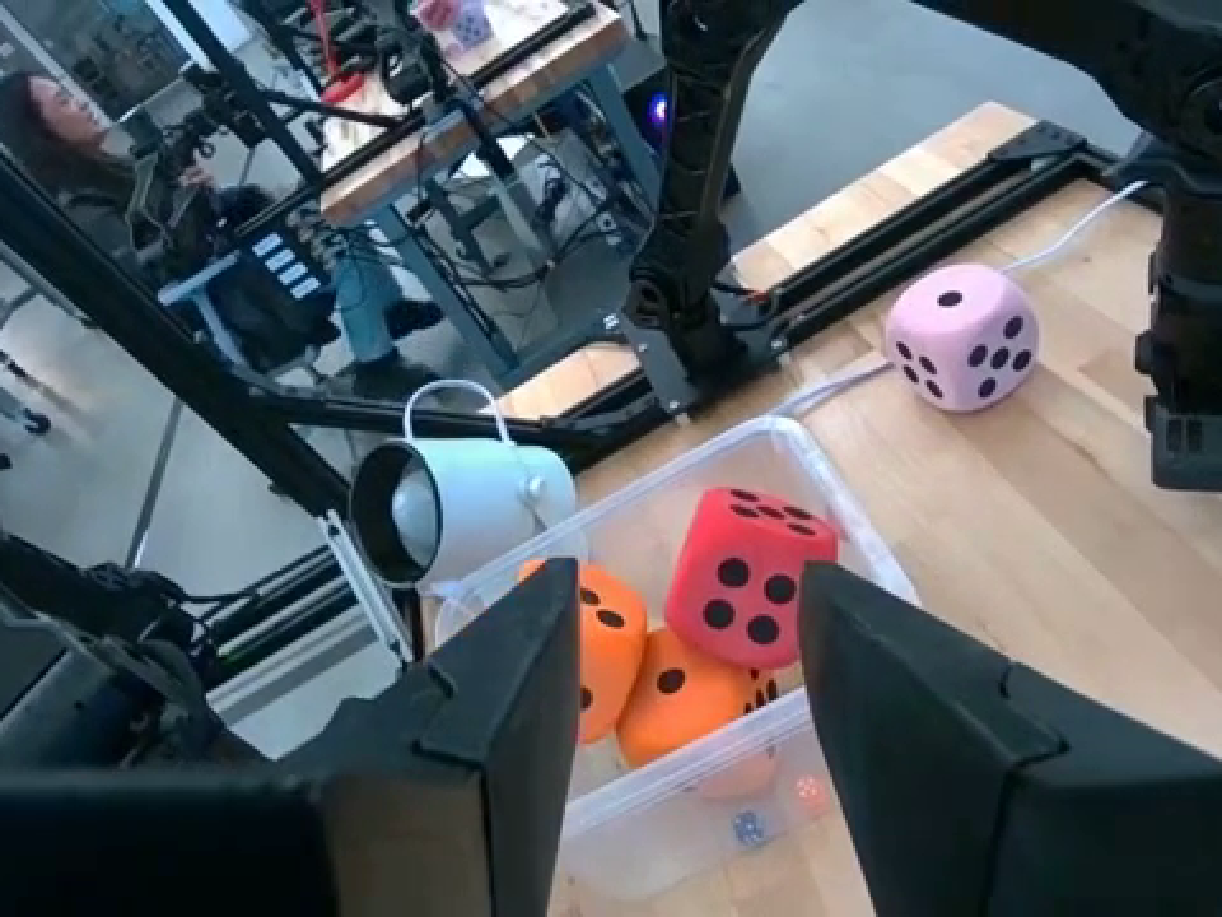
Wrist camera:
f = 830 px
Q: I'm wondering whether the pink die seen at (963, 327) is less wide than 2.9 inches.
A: no
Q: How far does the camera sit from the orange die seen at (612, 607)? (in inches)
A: Roughly 18.9 inches from the viewpoint.
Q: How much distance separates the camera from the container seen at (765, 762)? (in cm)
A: Approximately 40.9 centimeters.
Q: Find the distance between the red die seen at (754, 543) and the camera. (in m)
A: 0.438 meters.
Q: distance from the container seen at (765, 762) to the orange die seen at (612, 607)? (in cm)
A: The distance is about 12.2 centimeters.
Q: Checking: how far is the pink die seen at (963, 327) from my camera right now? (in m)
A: It's about 0.574 meters away.
